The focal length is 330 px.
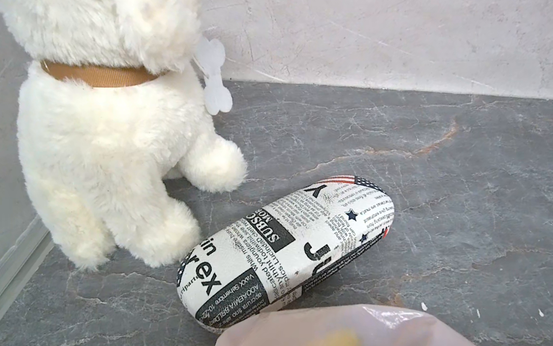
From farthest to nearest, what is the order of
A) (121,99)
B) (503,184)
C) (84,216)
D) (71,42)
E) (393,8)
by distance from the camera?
1. (393,8)
2. (503,184)
3. (84,216)
4. (121,99)
5. (71,42)

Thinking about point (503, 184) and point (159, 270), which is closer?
point (159, 270)

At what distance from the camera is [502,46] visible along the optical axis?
0.39 metres

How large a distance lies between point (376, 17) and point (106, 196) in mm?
342

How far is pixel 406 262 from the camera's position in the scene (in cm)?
23.5

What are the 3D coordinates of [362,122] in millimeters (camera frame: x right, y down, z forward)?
(92, -49, 355)

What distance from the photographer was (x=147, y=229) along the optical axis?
21.0cm

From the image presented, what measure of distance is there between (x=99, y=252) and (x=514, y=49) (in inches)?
18.41

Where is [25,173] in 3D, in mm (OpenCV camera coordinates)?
(-167, 1, 211)

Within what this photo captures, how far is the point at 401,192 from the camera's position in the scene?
0.28m

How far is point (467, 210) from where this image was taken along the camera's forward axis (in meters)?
0.27

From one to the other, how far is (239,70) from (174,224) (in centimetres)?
27.6

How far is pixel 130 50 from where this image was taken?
0.510ft

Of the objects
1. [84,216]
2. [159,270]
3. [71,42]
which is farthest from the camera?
[159,270]

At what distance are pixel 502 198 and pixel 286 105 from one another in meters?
0.23

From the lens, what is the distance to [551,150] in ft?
1.04

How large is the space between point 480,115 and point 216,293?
33.3 centimetres

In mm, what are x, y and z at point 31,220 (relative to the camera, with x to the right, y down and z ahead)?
(-239, 44, 307)

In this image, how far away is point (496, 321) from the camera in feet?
0.67

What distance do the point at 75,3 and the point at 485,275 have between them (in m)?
0.28

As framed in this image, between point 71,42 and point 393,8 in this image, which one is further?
point 393,8

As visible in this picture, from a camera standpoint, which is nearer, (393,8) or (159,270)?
(159,270)

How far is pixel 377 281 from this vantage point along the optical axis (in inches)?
8.83
